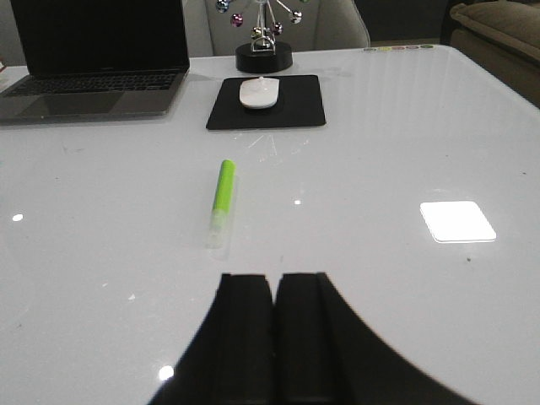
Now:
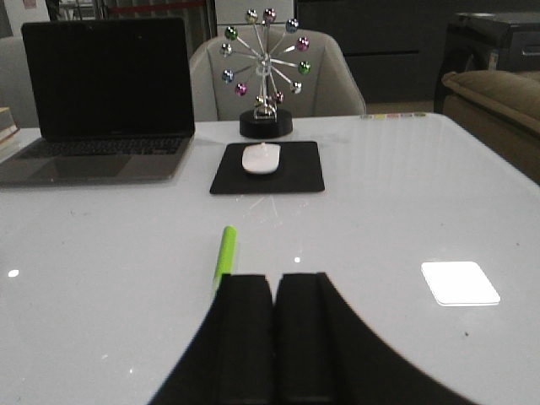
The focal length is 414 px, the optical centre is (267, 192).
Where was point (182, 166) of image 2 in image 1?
[177, 102]
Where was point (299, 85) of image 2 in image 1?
[299, 14]
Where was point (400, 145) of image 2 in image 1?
[405, 78]
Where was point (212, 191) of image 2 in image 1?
[208, 127]
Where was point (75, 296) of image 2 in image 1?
[72, 230]
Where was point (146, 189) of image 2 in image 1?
[140, 125]
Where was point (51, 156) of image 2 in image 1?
[41, 93]
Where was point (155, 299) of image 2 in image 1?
[153, 232]
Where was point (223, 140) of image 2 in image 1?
[219, 75]
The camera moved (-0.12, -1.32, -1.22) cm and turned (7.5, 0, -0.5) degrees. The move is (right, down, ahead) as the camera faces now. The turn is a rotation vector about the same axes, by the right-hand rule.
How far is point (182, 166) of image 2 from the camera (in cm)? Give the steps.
Same point in image 1: (177, 102)
Lens distortion: small
Without the rotation = (177, 102) rotated by (-7.5, 0, 0.5) degrees = (179, 157)
Disparity in y = 157 - 166 = -9 px, too small to triangulate
Depth ~ 68.1 cm
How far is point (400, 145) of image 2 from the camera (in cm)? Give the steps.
Same point in image 1: (405, 78)
Lens distortion: small
Without the rotation = (405, 78) rotated by (-7.5, 0, 0.5) degrees = (402, 136)
Disparity in y = 136 - 145 = -9 px, too small to triangulate
Depth ~ 72.2 cm
